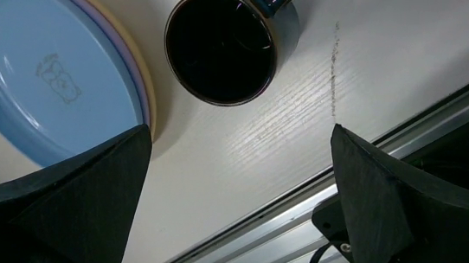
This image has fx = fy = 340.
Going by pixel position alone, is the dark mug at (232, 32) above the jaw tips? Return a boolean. True.
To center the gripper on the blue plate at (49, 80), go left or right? Left.
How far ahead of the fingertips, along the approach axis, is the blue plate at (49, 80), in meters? 0.121 meters.
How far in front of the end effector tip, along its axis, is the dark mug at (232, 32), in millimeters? 106 millimeters.
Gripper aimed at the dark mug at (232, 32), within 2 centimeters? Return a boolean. False
